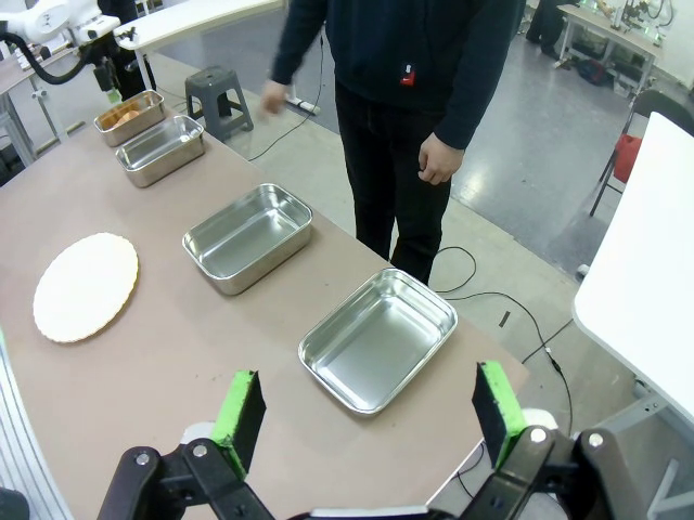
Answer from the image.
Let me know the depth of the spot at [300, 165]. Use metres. approximately 2.184 m
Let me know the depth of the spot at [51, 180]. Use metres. approximately 0.769 m
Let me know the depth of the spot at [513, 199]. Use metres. approximately 1.947 m
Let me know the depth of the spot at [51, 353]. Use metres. approximately 0.495 m
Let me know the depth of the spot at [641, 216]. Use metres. approximately 0.692 m
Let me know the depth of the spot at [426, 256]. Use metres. approximately 1.259 m
